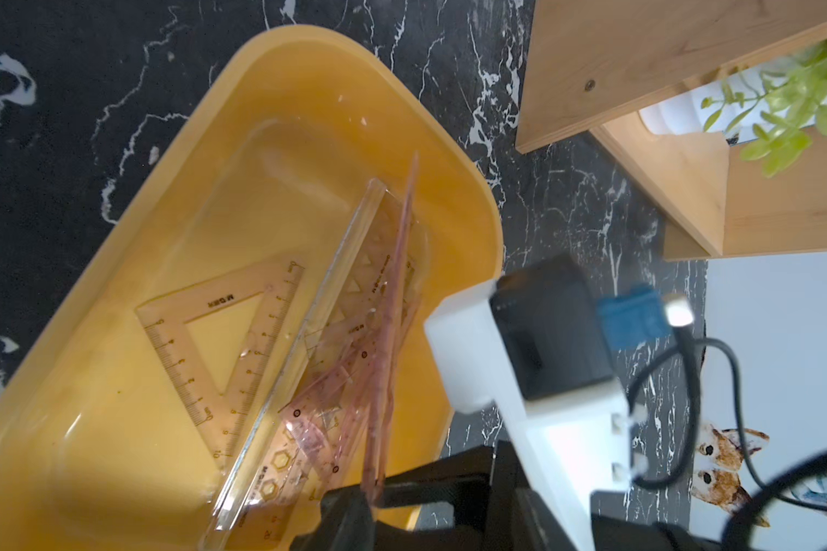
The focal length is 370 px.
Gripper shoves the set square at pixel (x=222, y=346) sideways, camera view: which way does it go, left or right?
left
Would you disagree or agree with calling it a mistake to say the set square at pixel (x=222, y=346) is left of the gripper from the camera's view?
disagree
